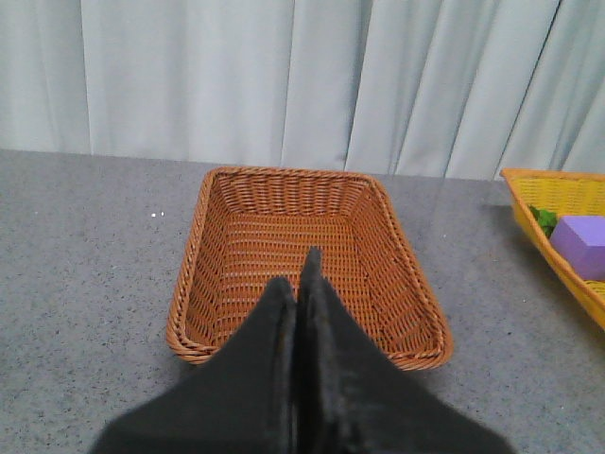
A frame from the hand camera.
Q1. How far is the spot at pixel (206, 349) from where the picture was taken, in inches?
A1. Maybe 14.3 inches.

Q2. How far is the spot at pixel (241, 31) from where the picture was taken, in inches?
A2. Maybe 27.5 inches.

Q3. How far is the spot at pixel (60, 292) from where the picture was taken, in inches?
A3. Maybe 19.5 inches.

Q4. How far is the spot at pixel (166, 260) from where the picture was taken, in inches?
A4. Maybe 22.0 inches.

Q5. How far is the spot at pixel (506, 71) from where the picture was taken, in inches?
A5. Maybe 30.0 inches.

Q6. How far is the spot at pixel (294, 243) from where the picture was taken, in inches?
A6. Maybe 23.5 inches.

